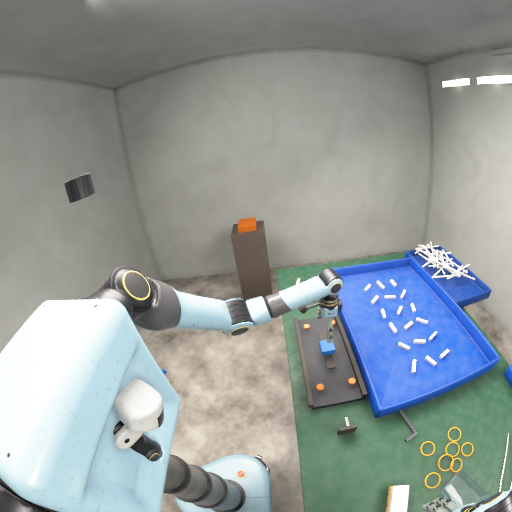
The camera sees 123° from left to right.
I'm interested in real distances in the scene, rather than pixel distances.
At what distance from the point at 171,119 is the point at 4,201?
1.849m

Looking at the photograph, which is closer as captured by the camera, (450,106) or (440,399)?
(440,399)

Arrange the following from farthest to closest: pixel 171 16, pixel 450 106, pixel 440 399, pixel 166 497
1. pixel 450 106
2. pixel 171 16
3. pixel 166 497
4. pixel 440 399

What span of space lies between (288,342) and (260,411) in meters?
0.771

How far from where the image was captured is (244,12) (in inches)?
40.18

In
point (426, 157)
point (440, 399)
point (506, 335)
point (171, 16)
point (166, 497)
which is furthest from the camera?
point (426, 157)

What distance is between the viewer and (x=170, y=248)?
2.887 m

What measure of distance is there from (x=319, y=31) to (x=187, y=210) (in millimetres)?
2335

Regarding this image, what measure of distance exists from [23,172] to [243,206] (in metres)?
2.174

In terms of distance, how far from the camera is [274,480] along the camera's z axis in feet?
3.065

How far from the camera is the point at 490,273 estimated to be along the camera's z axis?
1.579 metres

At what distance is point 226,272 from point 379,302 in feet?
7.197

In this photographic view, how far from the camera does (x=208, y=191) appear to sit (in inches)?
100.72

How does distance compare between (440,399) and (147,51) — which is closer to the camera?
(440,399)

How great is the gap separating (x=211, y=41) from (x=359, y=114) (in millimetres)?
1683

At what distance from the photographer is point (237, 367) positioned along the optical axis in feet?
5.741

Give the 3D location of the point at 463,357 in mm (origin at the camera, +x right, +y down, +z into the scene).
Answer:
(884, 433, 681)

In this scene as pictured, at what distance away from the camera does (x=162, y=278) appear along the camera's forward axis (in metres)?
3.101

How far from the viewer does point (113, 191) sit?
209.4cm

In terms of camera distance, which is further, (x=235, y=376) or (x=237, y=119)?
(x=237, y=119)

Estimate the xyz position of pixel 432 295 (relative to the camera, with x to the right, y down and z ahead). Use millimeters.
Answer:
(974, 218, 1058)

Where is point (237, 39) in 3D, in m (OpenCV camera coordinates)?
(-0.161, -1.886, 1.477)

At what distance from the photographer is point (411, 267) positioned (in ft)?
4.304
